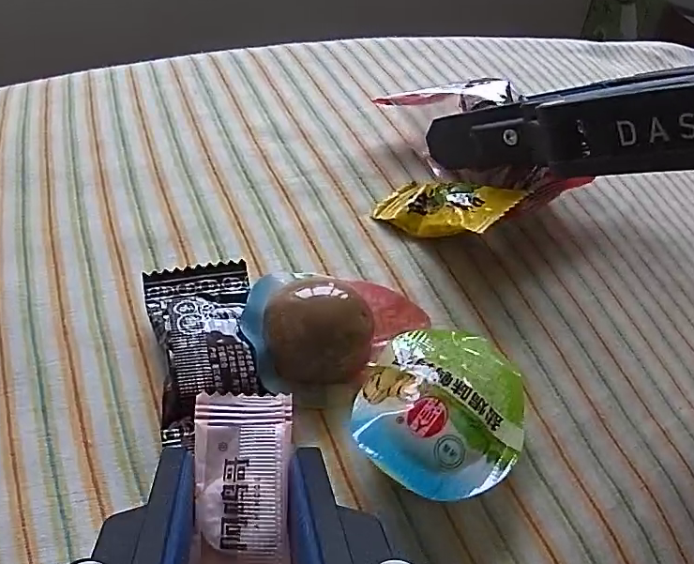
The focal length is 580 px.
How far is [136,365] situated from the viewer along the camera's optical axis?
13.8cm

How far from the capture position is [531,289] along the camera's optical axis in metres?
0.180

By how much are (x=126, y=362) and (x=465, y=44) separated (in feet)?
0.837

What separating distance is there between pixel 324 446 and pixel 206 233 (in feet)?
0.251

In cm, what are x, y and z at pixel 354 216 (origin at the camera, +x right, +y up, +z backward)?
(0.3, 2.1, -18.8)

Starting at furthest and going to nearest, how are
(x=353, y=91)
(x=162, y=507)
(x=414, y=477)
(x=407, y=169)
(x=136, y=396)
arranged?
1. (x=353, y=91)
2. (x=407, y=169)
3. (x=136, y=396)
4. (x=414, y=477)
5. (x=162, y=507)

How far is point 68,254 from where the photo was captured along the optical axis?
15.8 cm

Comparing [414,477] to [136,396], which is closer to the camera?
[414,477]

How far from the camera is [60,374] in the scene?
0.131 m

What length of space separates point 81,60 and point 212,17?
15.8 cm

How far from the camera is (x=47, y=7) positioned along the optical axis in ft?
1.659

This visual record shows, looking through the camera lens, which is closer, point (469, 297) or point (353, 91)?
point (469, 297)

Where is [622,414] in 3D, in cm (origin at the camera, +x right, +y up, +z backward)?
(8.2, -3.7, -15.3)

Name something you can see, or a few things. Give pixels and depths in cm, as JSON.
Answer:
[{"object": "pink sachet", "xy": [241, 506], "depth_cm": 11.1}]

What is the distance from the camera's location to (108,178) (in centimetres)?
18.2

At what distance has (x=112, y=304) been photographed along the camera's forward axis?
149mm

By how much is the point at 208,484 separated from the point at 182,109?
156 millimetres

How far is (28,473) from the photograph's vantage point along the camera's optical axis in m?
0.112
